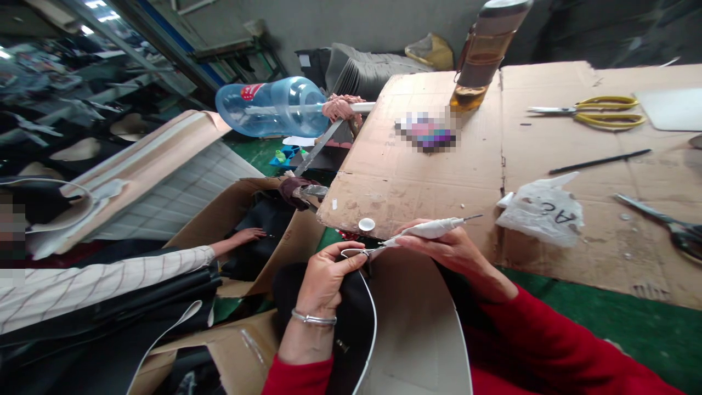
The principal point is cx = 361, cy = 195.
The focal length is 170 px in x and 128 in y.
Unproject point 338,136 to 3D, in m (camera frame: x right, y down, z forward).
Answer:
(-0.142, -0.488, 1.066)

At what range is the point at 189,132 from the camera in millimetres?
948

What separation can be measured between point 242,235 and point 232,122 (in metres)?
0.640

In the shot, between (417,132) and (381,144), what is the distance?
3.64 inches

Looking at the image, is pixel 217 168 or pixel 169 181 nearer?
pixel 169 181

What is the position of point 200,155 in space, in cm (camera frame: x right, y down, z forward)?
(-80.9, -26.4, 86.0)

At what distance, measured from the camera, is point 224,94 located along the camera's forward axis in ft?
2.112

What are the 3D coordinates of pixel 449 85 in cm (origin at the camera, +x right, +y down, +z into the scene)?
(26.3, -43.4, 51.0)

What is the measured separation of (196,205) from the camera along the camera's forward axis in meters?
0.935

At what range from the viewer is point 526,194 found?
10.10 inches

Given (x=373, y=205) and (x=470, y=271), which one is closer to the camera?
(x=470, y=271)

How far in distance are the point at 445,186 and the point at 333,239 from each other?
35.06 inches

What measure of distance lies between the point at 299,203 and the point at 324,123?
0.468 meters

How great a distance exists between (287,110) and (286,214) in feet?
2.416

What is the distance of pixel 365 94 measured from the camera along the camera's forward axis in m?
0.800

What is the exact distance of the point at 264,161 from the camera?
5.224 ft

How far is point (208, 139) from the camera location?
0.862m

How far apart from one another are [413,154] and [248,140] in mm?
2107

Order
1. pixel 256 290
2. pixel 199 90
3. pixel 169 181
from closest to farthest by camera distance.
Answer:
pixel 256 290
pixel 169 181
pixel 199 90

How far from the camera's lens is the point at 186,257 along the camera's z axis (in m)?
0.525

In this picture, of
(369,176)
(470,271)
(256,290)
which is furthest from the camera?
(256,290)

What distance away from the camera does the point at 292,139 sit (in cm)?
150.3
